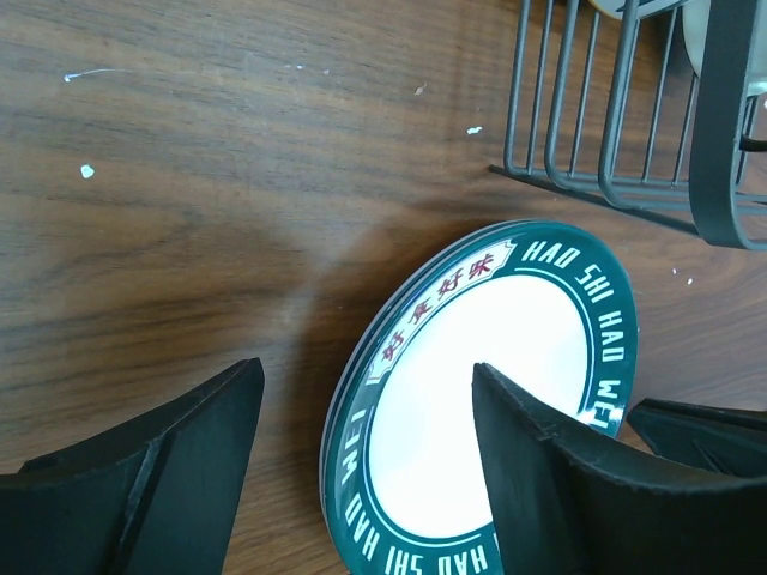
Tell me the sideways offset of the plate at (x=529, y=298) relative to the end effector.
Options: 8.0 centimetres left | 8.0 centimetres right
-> 8.0 centimetres right
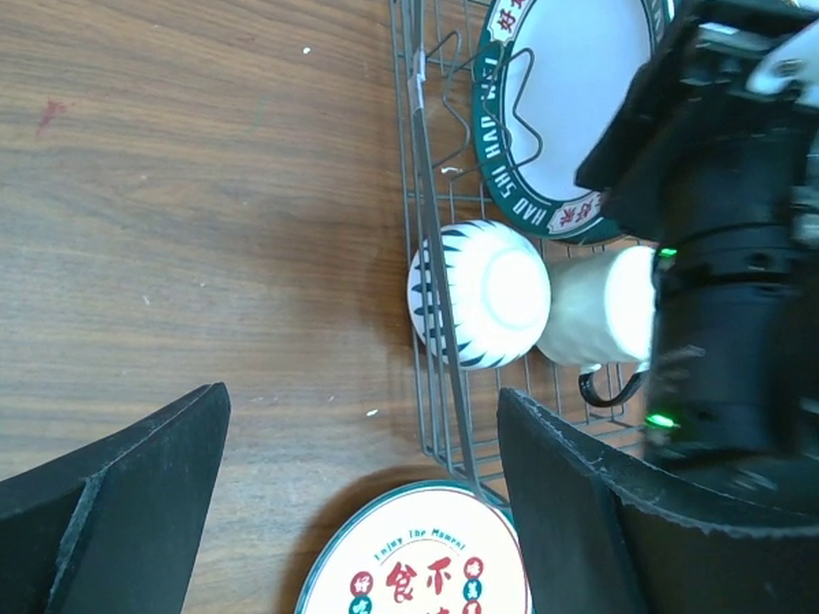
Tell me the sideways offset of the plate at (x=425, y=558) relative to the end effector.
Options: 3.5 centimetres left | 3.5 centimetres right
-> 3.5 centimetres right
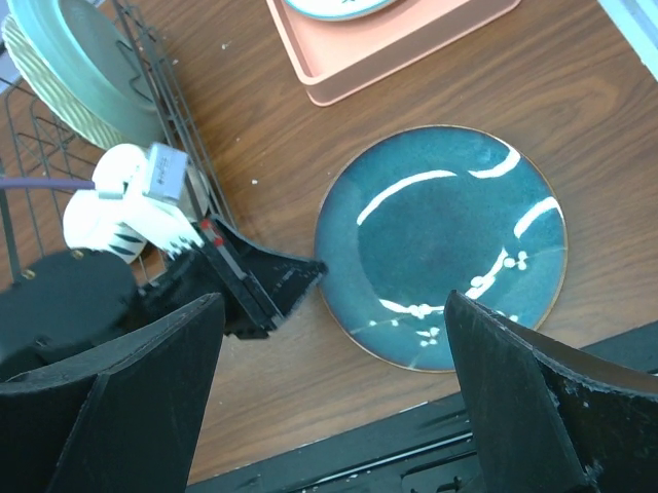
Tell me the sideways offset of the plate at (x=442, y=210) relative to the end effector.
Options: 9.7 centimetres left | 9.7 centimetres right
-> 9.7 centimetres right
